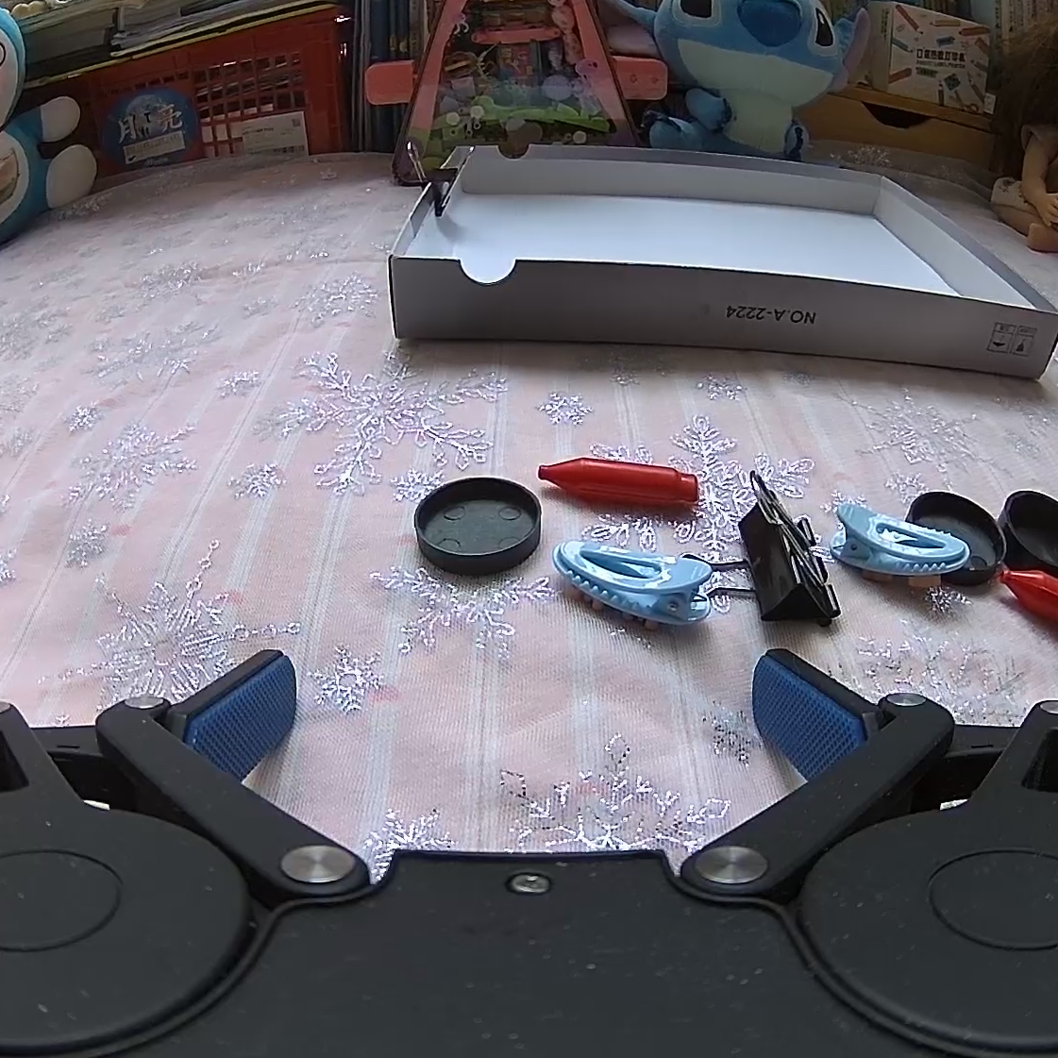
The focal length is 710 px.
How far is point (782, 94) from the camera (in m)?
0.451
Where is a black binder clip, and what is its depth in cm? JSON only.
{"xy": [789, 563], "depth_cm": 16.6}
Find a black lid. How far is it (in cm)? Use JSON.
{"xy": [478, 524], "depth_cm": 19.1}
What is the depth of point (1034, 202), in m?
0.454
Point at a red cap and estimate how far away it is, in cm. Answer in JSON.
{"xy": [619, 481], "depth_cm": 19.9}
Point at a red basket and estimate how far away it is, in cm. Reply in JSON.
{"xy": [223, 99], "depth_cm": 51.2}
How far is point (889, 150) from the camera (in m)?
0.547
